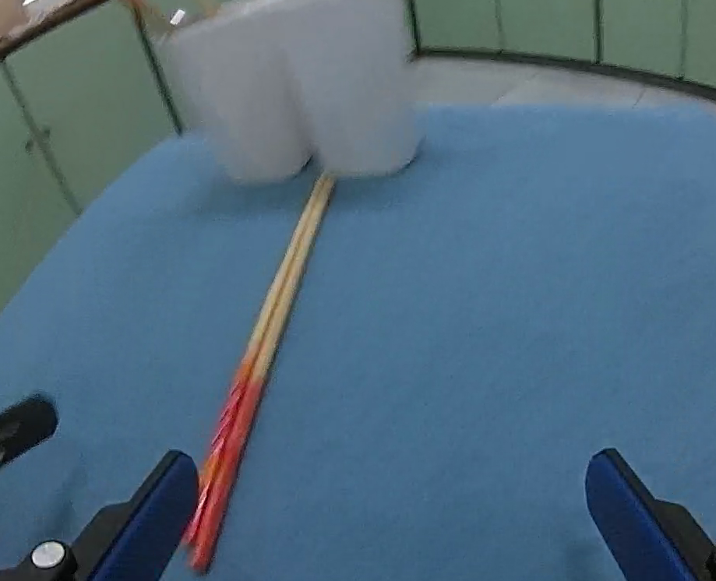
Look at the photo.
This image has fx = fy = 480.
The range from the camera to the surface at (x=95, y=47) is 1.123 m.
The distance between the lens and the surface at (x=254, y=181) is 0.327 m.
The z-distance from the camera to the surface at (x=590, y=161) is 0.265 m.
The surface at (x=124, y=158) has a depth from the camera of 1.336 m.
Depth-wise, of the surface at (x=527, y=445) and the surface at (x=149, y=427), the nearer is the surface at (x=527, y=445).
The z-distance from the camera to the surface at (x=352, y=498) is 0.146 m.
